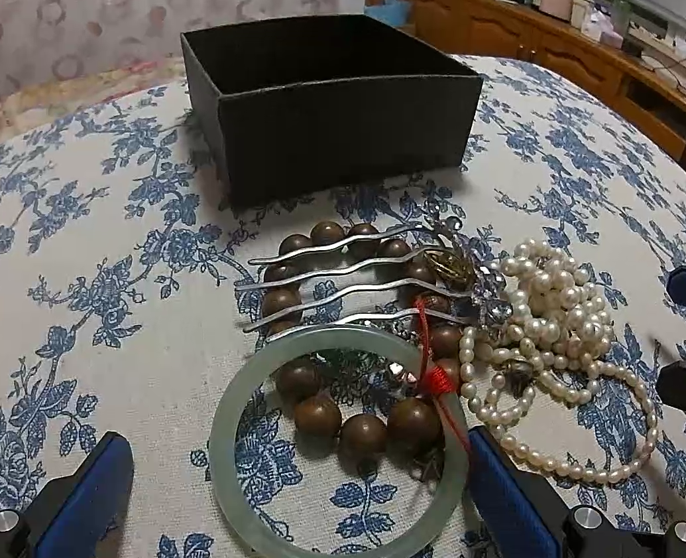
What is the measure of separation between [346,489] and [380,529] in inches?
0.61

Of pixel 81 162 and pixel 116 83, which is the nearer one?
pixel 81 162

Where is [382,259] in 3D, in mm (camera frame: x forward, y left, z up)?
(153, -15, 7)

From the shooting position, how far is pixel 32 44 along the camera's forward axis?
4.092 ft

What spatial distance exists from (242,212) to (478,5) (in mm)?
1707

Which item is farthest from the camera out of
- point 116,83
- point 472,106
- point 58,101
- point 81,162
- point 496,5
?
point 496,5

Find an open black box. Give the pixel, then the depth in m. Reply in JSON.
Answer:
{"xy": [331, 103], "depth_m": 0.157}

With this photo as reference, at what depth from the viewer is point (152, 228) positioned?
17.0cm

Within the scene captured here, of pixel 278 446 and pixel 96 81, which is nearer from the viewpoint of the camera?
pixel 278 446

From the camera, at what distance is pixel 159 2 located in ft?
4.827

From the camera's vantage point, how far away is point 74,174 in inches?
7.85

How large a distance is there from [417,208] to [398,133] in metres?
0.037

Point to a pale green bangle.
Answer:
(341, 455)

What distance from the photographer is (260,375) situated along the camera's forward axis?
0.111 metres

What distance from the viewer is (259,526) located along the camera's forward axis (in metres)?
0.093

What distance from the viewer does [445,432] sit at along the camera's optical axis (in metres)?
0.107

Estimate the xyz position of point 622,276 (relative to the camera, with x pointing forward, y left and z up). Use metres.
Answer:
(0.177, -0.146, 0.005)

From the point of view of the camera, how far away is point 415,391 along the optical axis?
124 mm

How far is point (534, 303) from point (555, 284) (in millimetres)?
11
